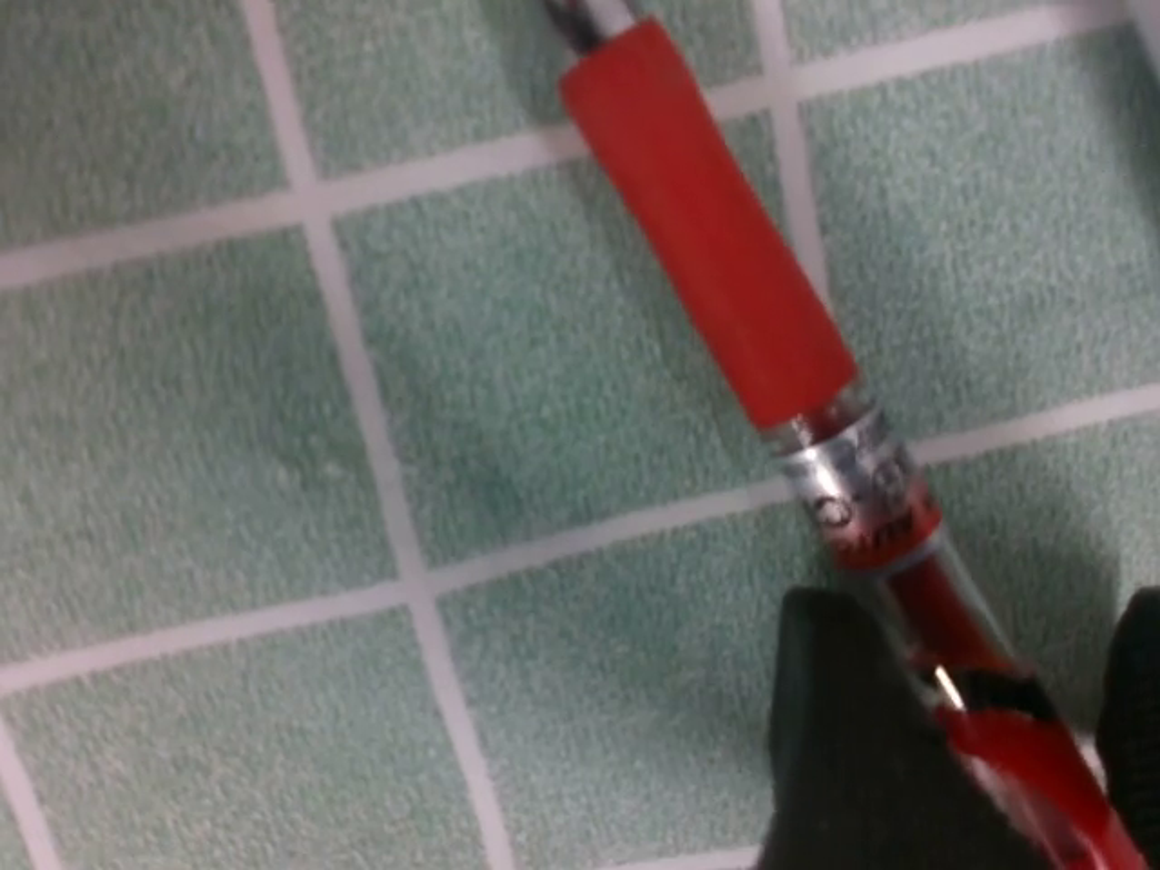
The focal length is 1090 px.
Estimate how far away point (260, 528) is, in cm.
10.6
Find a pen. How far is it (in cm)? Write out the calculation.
Position in the image: (724, 272)
Opposite edges: (781, 471), (883, 411)
Span in the image = √((883 - 781)² + (471 - 411)²) = 118 px
True span ≈ 1.1 cm
Depth = focal length · true span / span in the image = 1090 · 1.1 / 118 = 10.2 cm
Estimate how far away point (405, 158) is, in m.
0.101
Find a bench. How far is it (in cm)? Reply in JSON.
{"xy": [216, 455], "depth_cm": 10.5}
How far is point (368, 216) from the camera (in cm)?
10.2
